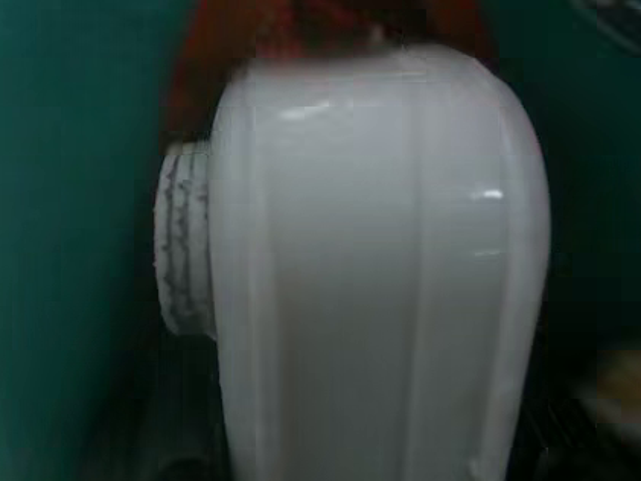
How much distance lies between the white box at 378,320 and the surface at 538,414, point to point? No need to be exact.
Approximately 0.02 m.
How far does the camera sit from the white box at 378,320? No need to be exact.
It's roughly 0.06 m from the lens.
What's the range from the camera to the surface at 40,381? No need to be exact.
Its depth is about 0.06 m.
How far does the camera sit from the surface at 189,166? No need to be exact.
The camera is 0.06 m from the surface at 189,166.
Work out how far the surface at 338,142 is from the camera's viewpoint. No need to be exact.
Its depth is about 0.06 m.
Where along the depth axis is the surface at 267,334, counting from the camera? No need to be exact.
Its depth is about 0.06 m.
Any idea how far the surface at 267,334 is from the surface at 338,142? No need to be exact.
That's roughly 0.02 m.
